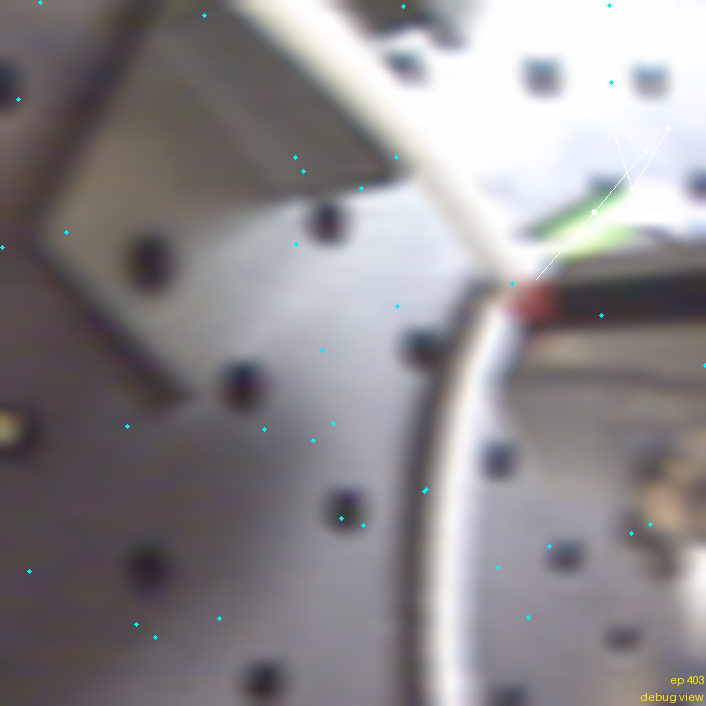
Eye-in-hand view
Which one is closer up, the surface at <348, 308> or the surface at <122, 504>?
the surface at <122, 504>

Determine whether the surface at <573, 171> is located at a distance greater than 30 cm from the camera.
no

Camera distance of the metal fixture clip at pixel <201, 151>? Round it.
14 cm from the camera.

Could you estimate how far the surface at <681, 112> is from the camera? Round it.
Around 22 cm.

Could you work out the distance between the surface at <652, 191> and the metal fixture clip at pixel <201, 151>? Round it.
Estimated: 10 cm.

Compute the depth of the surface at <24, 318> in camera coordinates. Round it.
The depth is 13 cm.

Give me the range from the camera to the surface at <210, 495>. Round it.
Its depth is about 15 cm.

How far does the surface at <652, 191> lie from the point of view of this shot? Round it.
It's about 20 cm away.

